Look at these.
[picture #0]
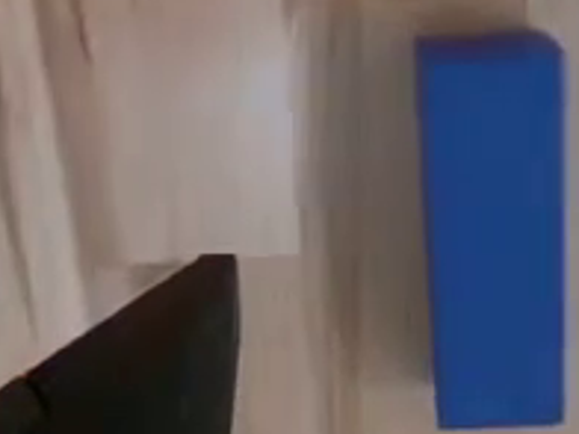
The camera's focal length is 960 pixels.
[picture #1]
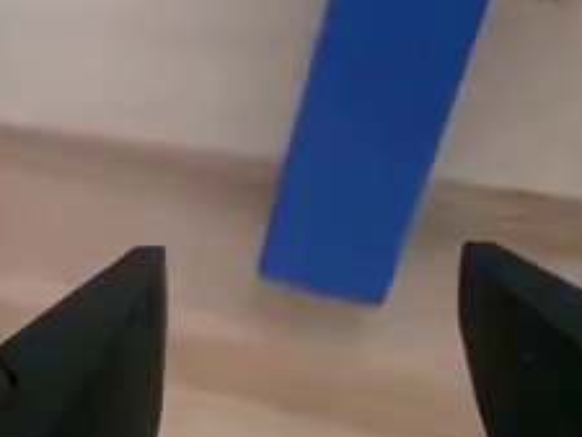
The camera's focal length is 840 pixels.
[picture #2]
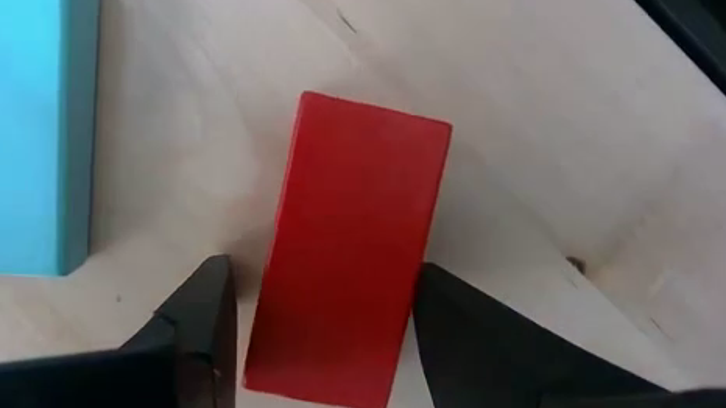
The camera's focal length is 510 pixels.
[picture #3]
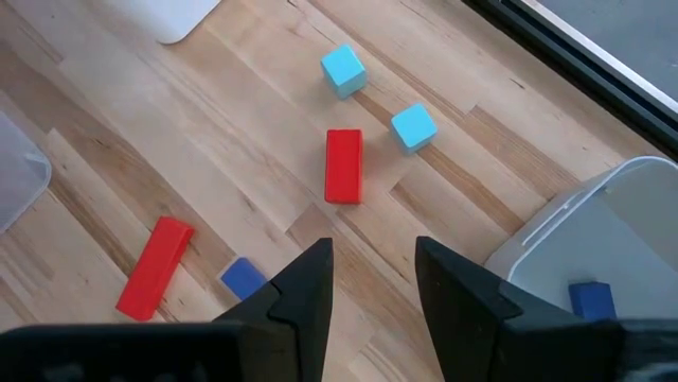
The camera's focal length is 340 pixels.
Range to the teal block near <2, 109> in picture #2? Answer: 0.08 meters.
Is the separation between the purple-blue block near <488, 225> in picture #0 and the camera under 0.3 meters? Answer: Yes.
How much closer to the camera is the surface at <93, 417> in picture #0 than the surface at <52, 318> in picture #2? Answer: 0.03 meters.
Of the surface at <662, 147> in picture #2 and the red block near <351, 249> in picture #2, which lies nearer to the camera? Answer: The red block near <351, 249> in picture #2.
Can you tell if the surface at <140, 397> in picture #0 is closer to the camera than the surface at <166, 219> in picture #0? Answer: Yes.
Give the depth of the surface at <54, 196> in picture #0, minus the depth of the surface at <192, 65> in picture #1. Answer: 0.03 meters.
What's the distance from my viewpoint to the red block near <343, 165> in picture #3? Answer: 0.29 meters.
